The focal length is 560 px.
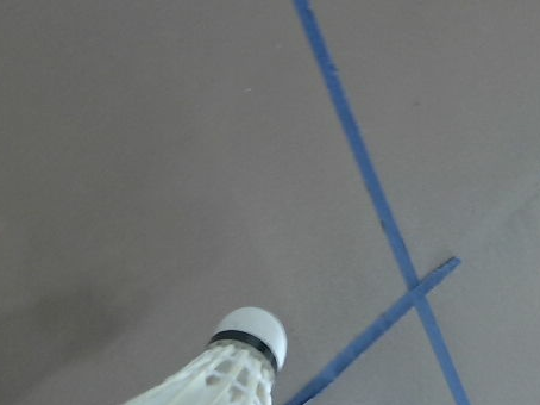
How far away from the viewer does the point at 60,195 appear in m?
0.22

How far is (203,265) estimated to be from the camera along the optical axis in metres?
0.25

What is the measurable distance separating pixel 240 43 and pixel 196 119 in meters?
0.04

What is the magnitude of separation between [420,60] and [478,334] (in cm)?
16.9

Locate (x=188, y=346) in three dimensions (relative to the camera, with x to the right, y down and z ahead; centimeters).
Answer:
(-3.7, 6.5, 24.9)

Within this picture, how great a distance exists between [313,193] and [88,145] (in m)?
0.12

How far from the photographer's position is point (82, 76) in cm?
22.2

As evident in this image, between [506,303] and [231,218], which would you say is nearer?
[231,218]

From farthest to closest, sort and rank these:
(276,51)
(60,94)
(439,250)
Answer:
(439,250) → (276,51) → (60,94)

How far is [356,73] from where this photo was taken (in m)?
0.30

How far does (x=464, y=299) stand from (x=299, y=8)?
0.20 metres

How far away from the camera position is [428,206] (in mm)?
329

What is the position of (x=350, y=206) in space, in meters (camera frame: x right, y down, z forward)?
(0.042, 0.002, 0.298)

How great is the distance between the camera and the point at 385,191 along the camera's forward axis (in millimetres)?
311

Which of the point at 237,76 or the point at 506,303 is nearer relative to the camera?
the point at 237,76

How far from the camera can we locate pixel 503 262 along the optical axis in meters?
0.36

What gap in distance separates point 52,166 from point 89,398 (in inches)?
3.82

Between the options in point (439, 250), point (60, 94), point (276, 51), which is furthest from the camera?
point (439, 250)

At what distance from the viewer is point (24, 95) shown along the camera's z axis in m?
0.21

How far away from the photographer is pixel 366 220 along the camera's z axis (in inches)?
12.00

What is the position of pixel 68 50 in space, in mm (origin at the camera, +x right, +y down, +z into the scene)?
(-80, -60, 219)

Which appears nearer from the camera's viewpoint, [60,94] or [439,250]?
[60,94]

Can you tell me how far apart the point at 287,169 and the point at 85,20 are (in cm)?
11.3
